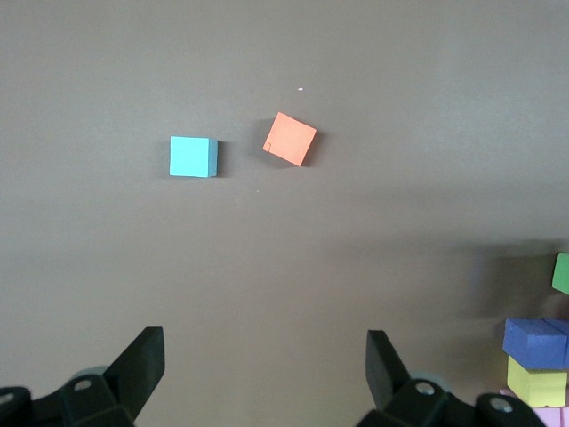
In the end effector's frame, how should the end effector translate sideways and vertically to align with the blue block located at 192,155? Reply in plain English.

The gripper should go 134 millimetres left and 124 millimetres up.

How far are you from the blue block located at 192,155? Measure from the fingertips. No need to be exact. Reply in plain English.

approx 411 millimetres

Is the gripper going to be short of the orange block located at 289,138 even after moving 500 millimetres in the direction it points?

Nope

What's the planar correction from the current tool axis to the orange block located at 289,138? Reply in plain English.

It's 13 millimetres right and 149 millimetres up.

